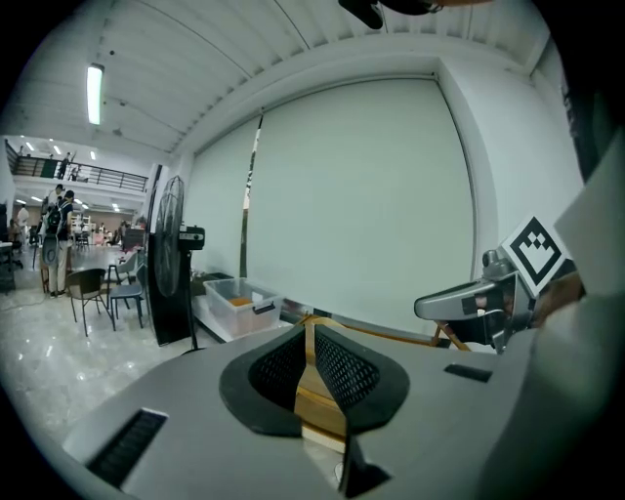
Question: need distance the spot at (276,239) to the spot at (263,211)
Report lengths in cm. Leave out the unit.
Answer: 30

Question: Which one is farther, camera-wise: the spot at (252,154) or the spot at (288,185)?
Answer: spot at (252,154)

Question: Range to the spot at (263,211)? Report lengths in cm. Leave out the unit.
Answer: 124

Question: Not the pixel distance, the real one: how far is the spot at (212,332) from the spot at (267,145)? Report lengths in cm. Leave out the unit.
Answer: 199

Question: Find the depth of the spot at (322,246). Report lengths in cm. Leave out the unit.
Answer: 99

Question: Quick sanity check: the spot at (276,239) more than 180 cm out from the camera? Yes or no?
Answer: No

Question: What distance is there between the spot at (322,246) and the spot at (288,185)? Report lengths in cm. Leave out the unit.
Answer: 57

